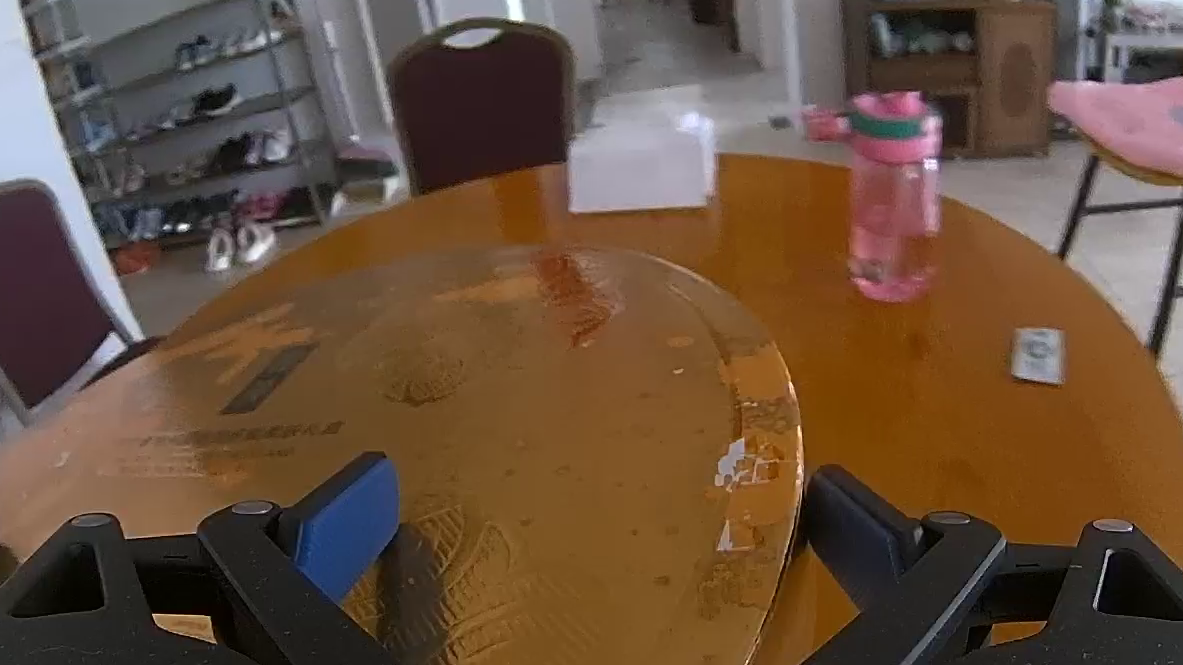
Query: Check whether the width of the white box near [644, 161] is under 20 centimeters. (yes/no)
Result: yes
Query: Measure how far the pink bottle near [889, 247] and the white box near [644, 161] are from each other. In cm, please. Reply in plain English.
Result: A string stretched from the pink bottle near [889, 247] to the white box near [644, 161] would measure 31.9 centimeters.
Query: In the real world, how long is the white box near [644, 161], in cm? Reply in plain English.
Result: The longest measurement of the white box near [644, 161] is around 16.8 centimeters.
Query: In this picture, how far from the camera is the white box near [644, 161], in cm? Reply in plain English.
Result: The camera sees the white box near [644, 161] at a depth of 83.2 centimeters.
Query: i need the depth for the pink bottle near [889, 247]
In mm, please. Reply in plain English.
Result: The pink bottle near [889, 247] lies at roughly 615 millimeters from the camera.
